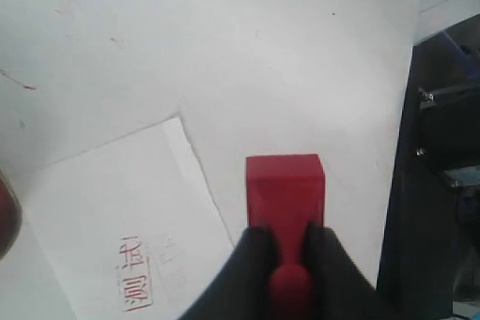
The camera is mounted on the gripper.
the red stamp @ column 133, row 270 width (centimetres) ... 1.7
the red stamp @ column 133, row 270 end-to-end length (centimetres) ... 4.0
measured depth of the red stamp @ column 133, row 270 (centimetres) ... 26.5
